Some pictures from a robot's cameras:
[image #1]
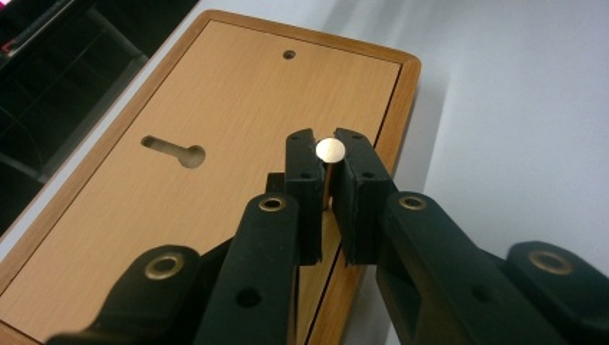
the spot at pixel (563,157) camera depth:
11 cm
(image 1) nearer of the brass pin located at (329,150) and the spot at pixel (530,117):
The brass pin located at (329,150)
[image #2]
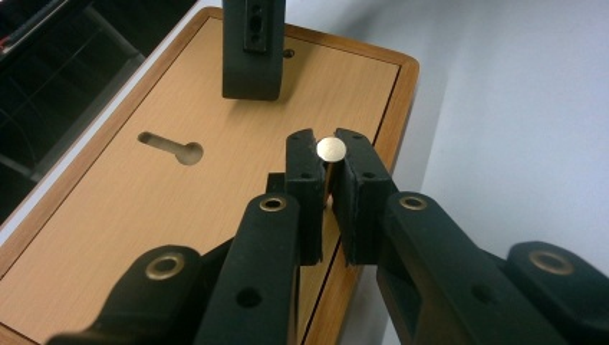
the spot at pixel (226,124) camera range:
13 cm
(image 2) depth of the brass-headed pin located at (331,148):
9 cm
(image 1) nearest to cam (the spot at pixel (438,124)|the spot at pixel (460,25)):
The spot at pixel (438,124)
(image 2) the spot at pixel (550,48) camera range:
14 cm
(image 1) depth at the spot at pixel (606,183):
10 cm
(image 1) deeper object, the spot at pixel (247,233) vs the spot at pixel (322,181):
The spot at pixel (322,181)
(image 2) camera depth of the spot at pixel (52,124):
144 cm
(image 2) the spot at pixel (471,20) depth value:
17 cm
